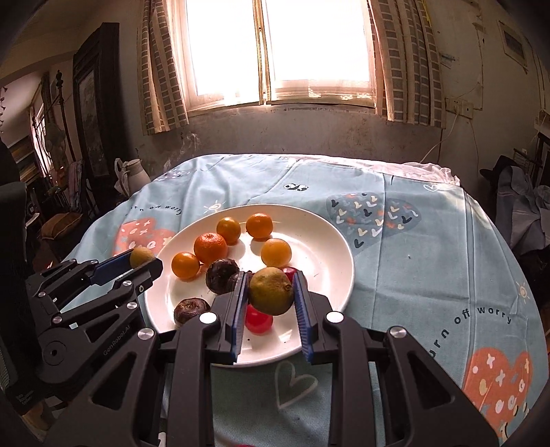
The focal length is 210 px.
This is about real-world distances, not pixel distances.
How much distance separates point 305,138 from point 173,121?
743 millimetres

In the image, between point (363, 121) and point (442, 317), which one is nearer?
point (442, 317)

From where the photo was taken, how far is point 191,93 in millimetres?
1081

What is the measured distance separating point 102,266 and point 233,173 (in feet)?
1.52

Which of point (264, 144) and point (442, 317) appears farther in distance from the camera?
point (264, 144)

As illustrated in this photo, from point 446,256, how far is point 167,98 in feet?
4.35

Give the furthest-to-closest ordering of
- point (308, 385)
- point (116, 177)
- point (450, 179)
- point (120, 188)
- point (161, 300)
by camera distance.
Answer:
point (116, 177)
point (120, 188)
point (450, 179)
point (161, 300)
point (308, 385)

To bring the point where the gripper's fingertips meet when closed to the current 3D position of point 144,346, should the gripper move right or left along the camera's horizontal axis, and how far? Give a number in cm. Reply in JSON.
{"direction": "left", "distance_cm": 4.7}

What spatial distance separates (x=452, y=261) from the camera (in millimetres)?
214

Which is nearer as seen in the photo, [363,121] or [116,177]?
[363,121]

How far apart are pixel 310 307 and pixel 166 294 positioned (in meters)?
0.22

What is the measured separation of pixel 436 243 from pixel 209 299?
32.8cm

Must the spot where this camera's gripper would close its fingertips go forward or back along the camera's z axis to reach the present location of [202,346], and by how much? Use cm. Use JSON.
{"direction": "back", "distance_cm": 6.6}

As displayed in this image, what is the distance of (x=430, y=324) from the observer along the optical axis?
0.16m

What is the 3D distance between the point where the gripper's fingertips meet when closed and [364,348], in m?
0.08

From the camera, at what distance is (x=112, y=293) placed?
0.10 metres

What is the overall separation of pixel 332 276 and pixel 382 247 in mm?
97

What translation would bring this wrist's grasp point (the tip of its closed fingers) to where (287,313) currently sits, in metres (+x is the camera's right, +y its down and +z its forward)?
(0.014, 0.058, 0.081)

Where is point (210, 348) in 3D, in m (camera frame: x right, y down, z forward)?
(-0.023, 0.045, 0.065)

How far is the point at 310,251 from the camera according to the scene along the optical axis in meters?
0.28

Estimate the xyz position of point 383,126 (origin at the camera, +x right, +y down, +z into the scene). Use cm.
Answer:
(54.3, -48.1, 85.0)

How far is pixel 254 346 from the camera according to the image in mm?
180

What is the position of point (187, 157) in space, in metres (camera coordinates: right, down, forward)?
(-0.480, -0.378, 1.084)

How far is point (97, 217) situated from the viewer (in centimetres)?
154.8

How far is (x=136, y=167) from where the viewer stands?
2.870 feet

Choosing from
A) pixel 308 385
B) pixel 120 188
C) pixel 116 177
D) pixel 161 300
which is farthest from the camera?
pixel 116 177

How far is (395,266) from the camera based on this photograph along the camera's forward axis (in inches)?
9.40
